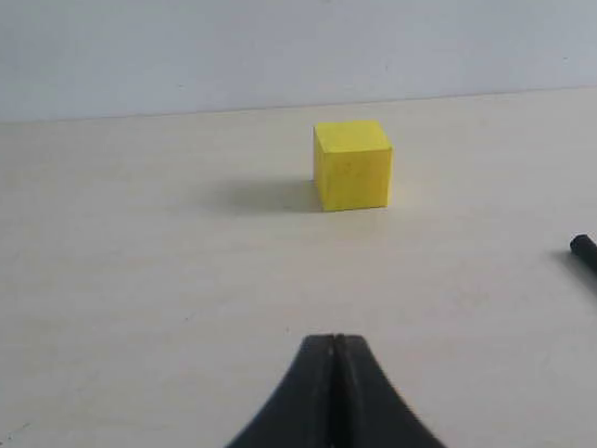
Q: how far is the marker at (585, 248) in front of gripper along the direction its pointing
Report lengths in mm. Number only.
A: 282
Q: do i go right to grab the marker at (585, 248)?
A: Yes.
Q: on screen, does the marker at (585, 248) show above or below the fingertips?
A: Above.
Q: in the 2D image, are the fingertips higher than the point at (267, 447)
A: Yes.
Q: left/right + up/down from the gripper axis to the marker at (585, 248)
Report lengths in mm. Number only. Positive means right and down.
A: [192, 85]
